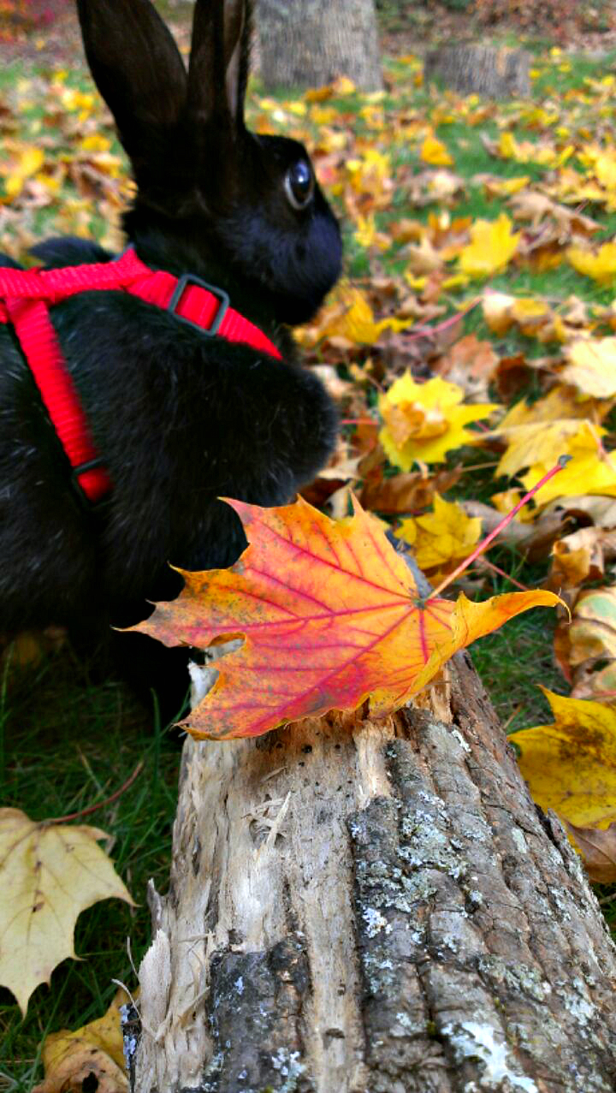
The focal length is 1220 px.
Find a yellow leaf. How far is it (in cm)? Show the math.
Location: (426, 421)
Endpoints: (379, 433), (494, 403)
Apparent size = sqrt((494 - 379)^2 + (433 - 403)^2) = 119 px
True size: about 6.1 cm
Depth = focal length * true size / apparent size = 1220 * 6.1 / 119 = 62.5 cm
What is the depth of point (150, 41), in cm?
48.7
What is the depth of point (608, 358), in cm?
61.8
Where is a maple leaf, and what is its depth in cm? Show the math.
Location: (318, 623)
Endpoints: (141, 630), (557, 600)
Apparent size = sqrt((557 - 141)^2 + (630 - 600)^2) = 417 px
True size: about 13.8 cm
Depth = focal length * true size / apparent size = 1220 * 13.8 / 417 = 40.4 cm
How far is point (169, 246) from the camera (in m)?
0.536
